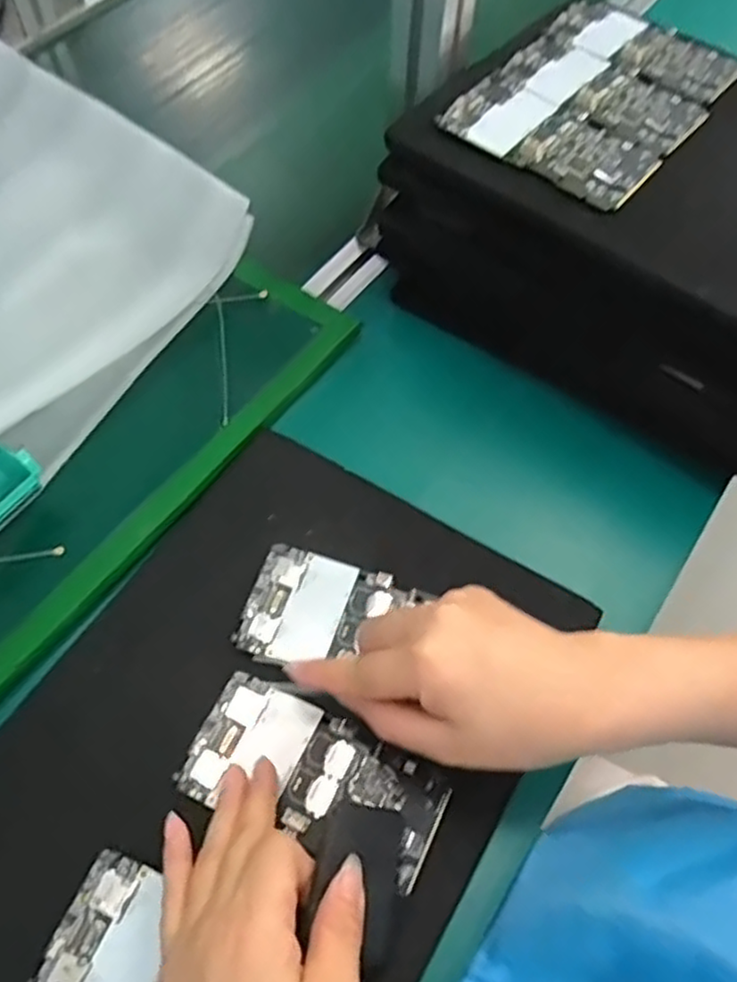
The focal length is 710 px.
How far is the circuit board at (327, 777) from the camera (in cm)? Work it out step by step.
Edge pixels: (199, 728), (436, 833)
Actual span ≈ 13.3 cm
Span in pixels = √((436 − 199)² + (833 − 728)²) = 259 px
Depth = focal length × actual span ÷ span in pixels = 710 × 13.3 ÷ 259 = 36.5 cm
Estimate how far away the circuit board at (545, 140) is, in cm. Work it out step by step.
Edge pixels: (483, 79), (658, 169)
Actual span ≈ 12.0 cm
Span in pixels = √((658 − 483)² + (169 − 79)²) = 197 px
Depth = focal length × actual span ÷ span in pixels = 710 × 12.0 ÷ 197 = 43.2 cm
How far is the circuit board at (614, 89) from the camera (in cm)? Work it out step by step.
Edge pixels: (542, 140), (656, 31)
Actual span ≈ 10.2 cm
Span in pixels = √((656 − 542)² + (140 − 31)²) = 158 px
Depth = focal length × actual span ÷ span in pixels = 710 × 10.2 ÷ 158 = 45.8 cm
